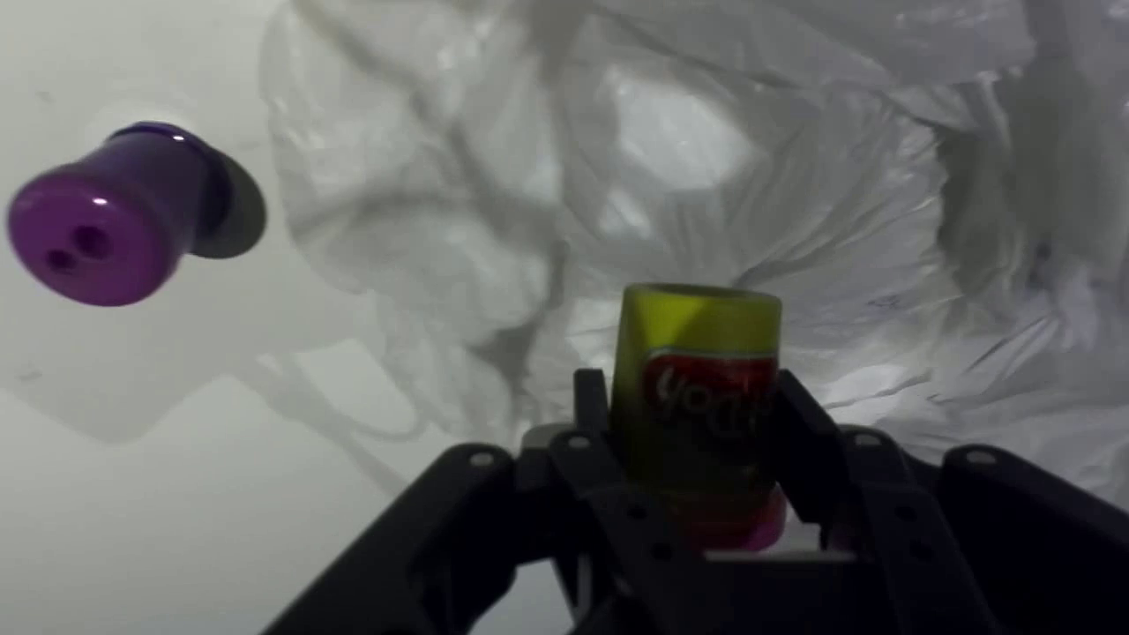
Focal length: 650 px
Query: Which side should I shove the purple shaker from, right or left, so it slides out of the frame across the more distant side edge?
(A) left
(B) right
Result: A
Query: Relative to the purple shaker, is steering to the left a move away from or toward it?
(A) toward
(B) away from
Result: A
